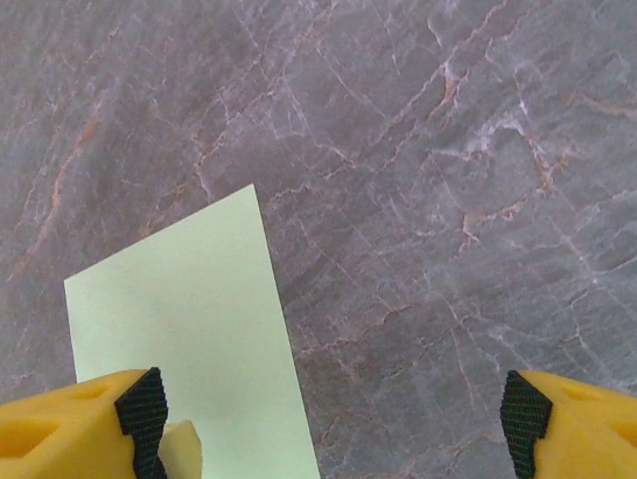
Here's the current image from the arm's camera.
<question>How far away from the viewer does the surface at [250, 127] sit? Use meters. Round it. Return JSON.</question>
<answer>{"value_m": 0.22}</answer>
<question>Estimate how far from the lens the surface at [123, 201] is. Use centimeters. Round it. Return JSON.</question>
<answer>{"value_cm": 29}</answer>
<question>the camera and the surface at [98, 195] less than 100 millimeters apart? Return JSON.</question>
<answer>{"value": false}</answer>
